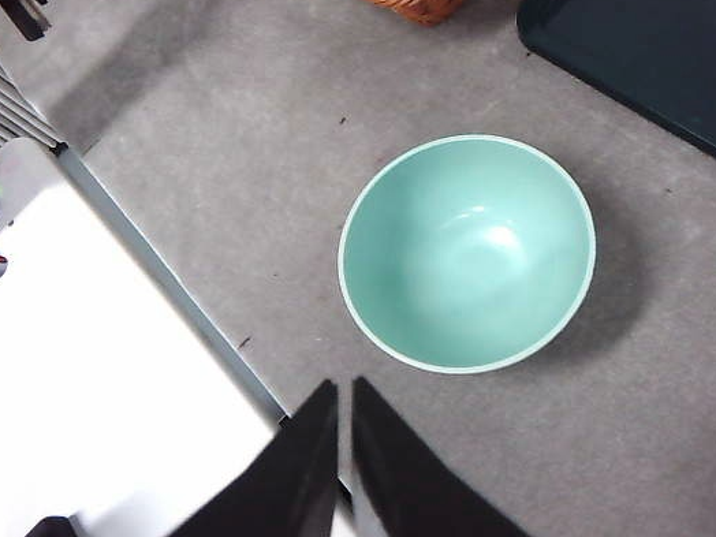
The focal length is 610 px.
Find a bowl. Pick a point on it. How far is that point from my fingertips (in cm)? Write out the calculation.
Where the fingertips would meet: at (346, 399), depth ≈ 12.3 cm
Bowl: at (465, 260), depth ≈ 34.2 cm
Forward = object depth - fingertip depth = 34.2 - 12.3 = 21.9 cm
Right of the fingertips ≈ 6.8 cm
Down from the fingertips ≈ -2.5 cm
Total distance = √(forward² + right² + down²) = √(21.9² + 6.8² + (-2.5)²) = 23.1 cm
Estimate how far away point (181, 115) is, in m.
0.461
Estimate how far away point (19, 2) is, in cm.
37.0
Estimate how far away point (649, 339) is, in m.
0.297
